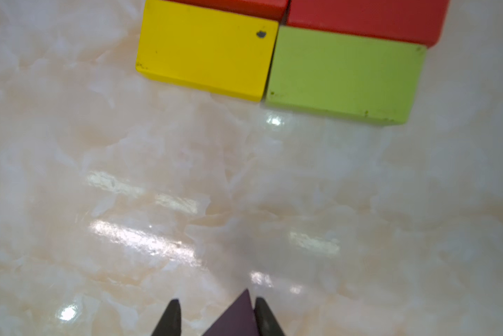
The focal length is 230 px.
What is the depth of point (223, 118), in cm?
12.3
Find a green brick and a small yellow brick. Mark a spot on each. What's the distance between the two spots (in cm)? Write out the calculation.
Green brick: at (344, 75), depth ≈ 10.2 cm
Small yellow brick: at (204, 49), depth ≈ 10.6 cm
Gap in the image plane ≈ 6.2 cm
Depth gap = 10.6 − 10.2 = 0.4 cm
Distance = √(gap in the image plane² + depth gap²) = √(6.2² + 0.4²) = 6.2 cm
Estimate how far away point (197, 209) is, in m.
0.131
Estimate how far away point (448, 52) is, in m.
0.109
